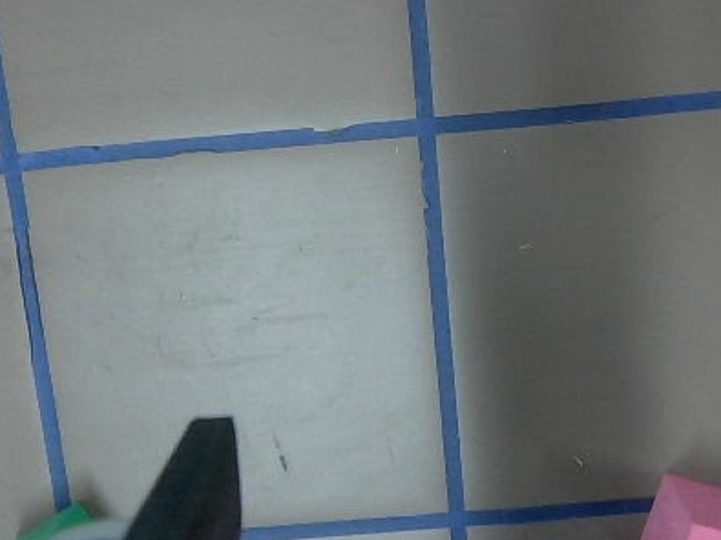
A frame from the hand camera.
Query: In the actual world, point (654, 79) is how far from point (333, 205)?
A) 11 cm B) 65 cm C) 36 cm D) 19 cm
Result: D)
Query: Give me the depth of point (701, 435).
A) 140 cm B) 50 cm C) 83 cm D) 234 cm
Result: B)
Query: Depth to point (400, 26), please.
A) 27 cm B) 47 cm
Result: B)
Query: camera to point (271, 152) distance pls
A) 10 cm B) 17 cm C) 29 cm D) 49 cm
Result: D)
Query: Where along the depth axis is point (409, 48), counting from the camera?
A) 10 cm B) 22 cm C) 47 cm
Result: C)
